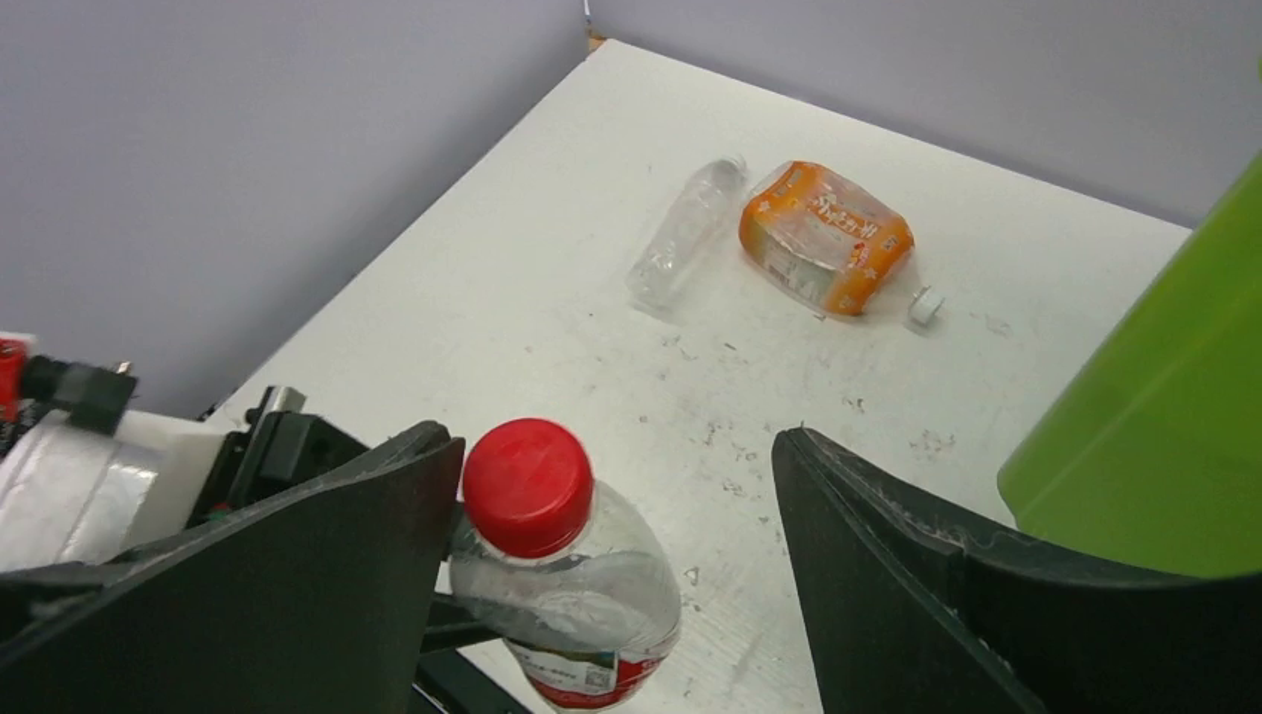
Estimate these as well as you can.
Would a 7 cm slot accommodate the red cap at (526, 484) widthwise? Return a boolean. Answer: True
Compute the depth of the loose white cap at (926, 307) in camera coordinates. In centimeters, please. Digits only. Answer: 57.3
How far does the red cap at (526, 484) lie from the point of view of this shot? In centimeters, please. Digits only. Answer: 15.1
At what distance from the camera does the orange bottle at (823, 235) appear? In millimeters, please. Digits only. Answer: 593
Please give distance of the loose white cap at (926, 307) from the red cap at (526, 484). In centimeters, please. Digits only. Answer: 51.7
